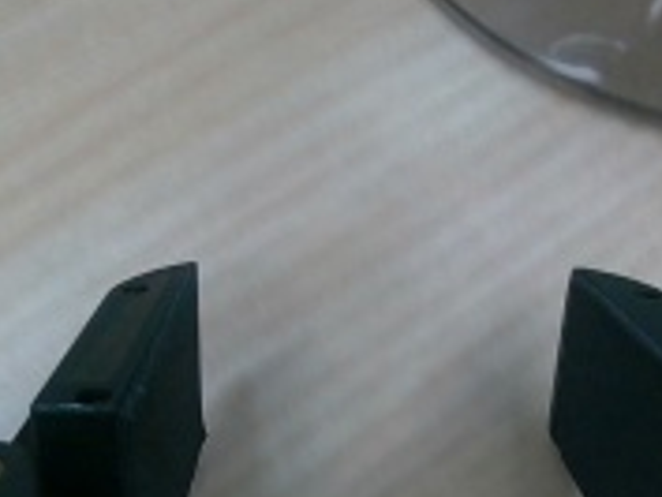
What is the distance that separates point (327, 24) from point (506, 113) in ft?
0.12

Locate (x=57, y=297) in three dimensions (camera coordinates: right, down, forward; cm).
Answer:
(-4.1, 0.7, 12.0)

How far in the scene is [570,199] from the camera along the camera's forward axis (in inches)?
5.06

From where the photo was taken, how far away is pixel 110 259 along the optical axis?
0.12 meters

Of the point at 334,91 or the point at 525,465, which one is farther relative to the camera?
the point at 334,91

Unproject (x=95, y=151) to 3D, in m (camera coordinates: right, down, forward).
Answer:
(-0.039, -0.016, 0.133)

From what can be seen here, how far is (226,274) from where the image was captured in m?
0.12

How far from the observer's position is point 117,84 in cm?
14.0

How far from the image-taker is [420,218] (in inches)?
4.99

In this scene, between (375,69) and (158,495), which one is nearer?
(158,495)

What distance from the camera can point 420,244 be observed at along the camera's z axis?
0.408 feet

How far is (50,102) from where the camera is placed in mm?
138

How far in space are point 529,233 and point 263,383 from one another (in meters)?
0.05

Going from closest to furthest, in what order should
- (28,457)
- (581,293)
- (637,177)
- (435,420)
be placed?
1. (28,457)
2. (581,293)
3. (435,420)
4. (637,177)

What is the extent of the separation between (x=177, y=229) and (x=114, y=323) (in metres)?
0.04

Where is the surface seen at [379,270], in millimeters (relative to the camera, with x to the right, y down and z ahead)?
(7, 4, 122)

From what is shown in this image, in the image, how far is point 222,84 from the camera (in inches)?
5.51

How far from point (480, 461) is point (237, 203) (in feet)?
0.18

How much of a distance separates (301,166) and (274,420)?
0.04m

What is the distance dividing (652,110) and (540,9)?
27mm

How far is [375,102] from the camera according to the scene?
13.8cm

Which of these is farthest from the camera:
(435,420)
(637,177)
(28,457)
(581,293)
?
(637,177)

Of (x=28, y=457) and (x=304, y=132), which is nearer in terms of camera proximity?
(x=28, y=457)
